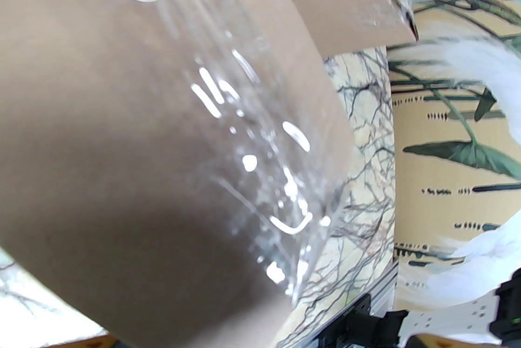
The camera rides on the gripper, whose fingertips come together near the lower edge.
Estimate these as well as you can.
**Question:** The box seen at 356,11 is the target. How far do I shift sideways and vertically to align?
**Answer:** 9.6 cm right, 13.1 cm up

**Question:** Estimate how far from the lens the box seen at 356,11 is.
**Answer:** 24.2 cm

